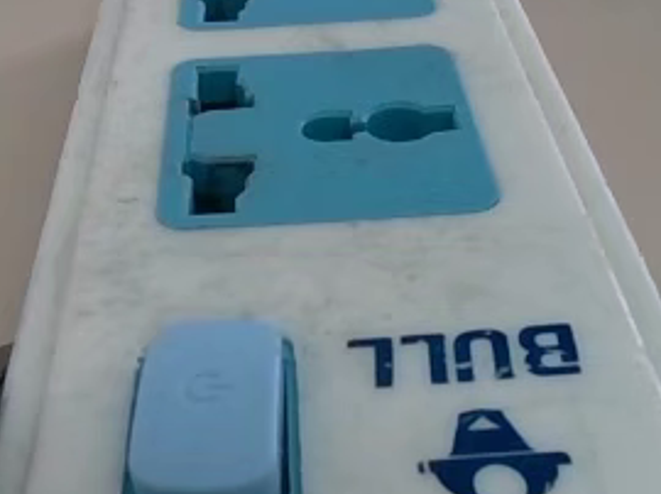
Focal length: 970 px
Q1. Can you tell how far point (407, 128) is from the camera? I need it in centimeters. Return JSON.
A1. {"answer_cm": 10.6}

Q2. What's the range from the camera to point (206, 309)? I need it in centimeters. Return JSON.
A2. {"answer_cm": 7.8}

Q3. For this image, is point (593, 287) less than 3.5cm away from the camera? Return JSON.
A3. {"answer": false}

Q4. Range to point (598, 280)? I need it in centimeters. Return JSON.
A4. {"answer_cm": 8.1}

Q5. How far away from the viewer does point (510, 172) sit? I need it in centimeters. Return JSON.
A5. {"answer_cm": 9.4}

